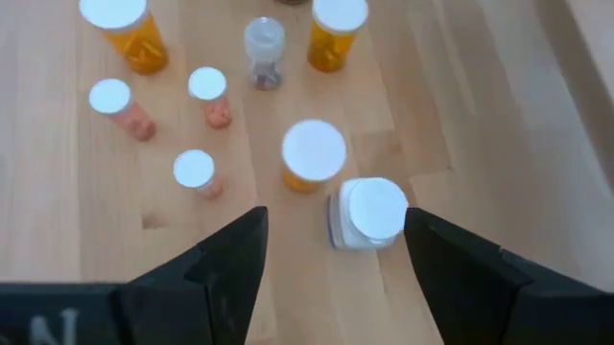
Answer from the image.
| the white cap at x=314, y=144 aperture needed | 4 centimetres |
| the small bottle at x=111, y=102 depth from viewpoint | 21 centimetres |
